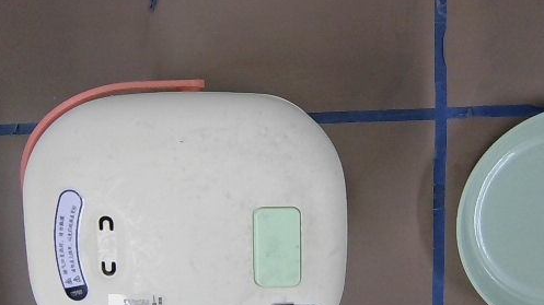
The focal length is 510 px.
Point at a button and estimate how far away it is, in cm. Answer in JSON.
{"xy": [277, 246], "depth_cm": 27.0}
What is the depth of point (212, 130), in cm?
26.7
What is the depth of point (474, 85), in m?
0.428
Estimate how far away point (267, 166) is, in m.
0.266
